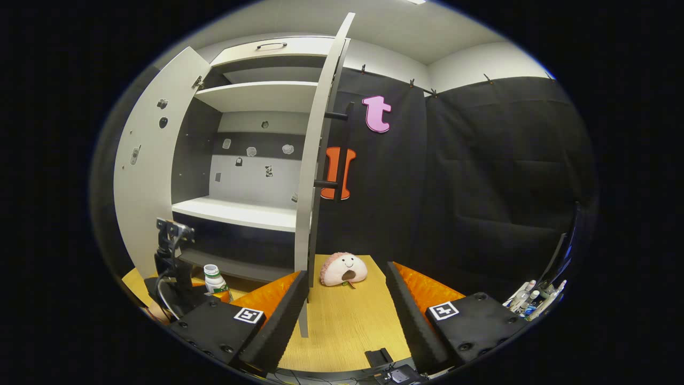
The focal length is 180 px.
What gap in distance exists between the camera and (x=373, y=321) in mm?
433

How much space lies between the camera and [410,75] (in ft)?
3.827

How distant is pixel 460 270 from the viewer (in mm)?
685

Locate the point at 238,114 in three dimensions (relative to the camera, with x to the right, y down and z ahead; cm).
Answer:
(-48.5, -43.2, 59.2)

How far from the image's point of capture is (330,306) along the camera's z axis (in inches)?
19.81

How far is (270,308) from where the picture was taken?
0.250 ft

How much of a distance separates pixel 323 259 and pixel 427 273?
2.201 ft

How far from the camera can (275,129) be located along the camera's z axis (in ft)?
2.111

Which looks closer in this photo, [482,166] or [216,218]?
[216,218]

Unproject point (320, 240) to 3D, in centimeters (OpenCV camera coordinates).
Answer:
(-12.1, 28.2, 92.6)

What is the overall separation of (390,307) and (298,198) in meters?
0.638

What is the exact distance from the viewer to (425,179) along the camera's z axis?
1001 mm

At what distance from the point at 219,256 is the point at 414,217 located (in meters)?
1.075

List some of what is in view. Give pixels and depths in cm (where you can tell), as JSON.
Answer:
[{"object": "bottle", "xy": [216, 280]}, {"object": "plush toy", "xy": [344, 269], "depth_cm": 65.5}]

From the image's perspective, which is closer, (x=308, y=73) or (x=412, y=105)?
(x=308, y=73)

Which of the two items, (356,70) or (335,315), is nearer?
(335,315)

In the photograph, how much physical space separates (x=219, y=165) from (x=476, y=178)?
1.265 meters

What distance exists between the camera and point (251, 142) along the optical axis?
63.3cm
